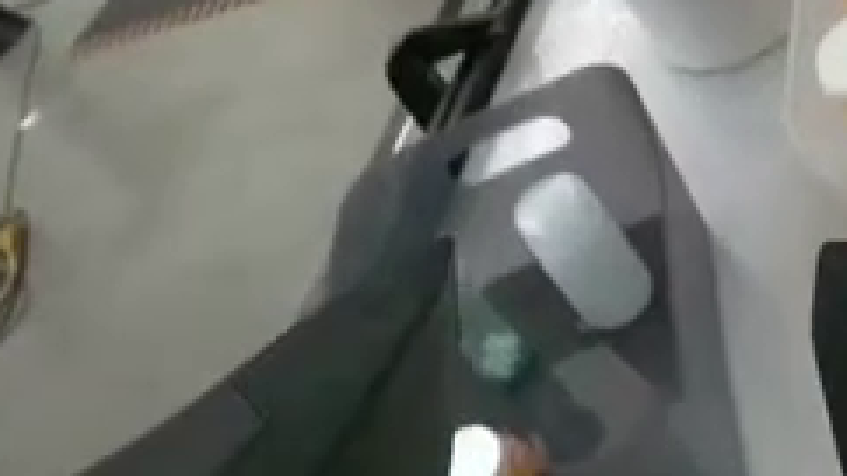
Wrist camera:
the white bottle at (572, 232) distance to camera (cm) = 43
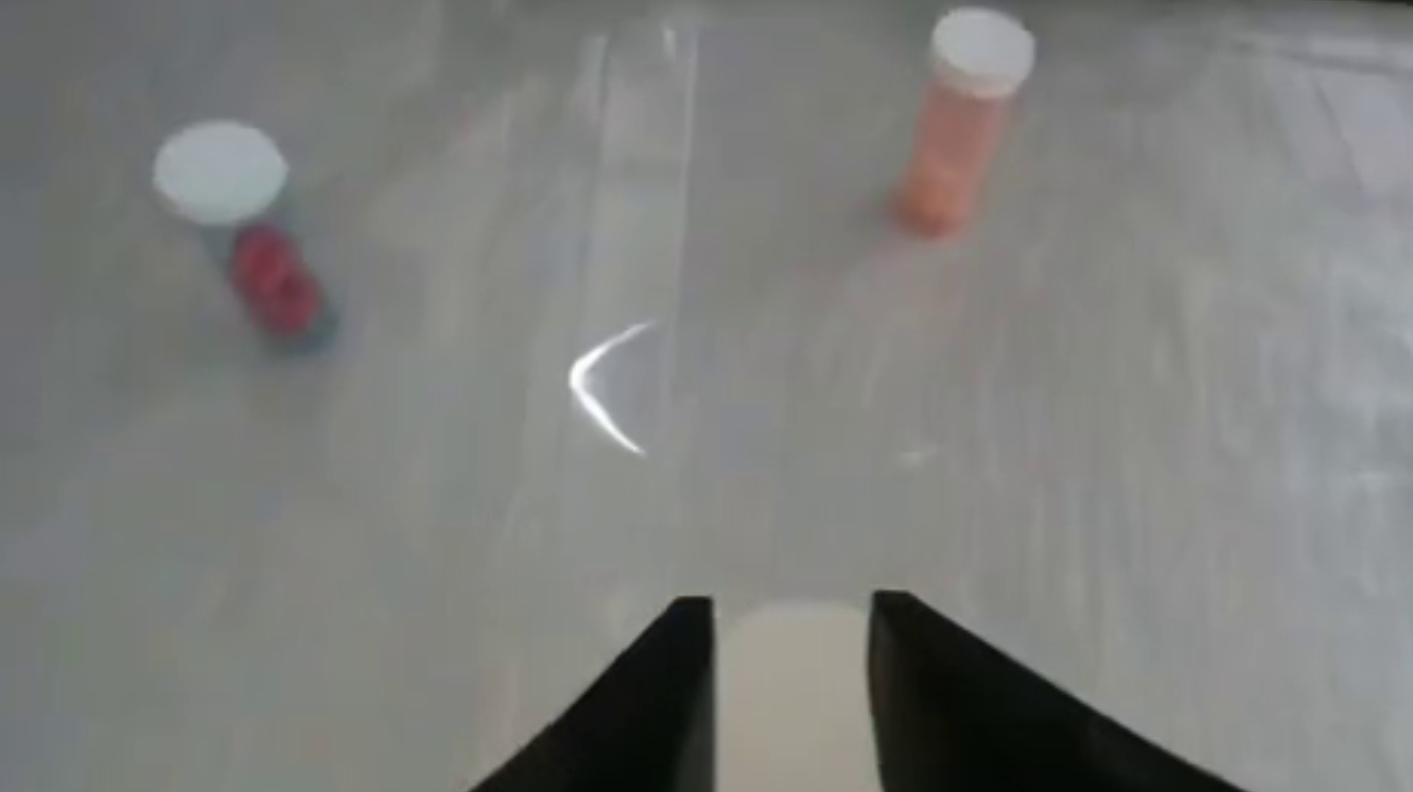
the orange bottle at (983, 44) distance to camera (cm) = 26
